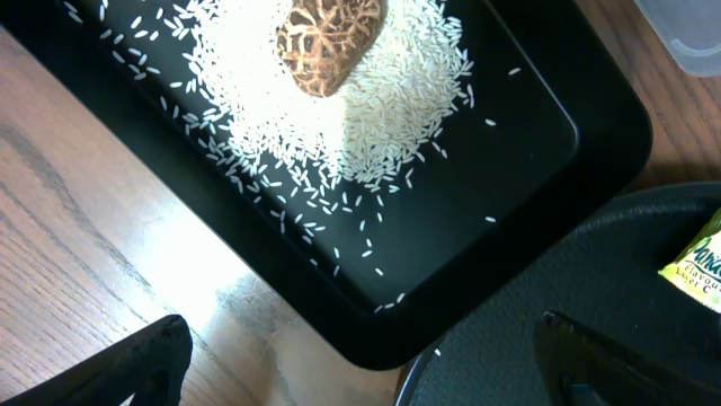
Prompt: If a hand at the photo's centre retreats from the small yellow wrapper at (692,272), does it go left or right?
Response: left

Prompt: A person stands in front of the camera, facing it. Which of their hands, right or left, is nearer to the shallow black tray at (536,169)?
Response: left

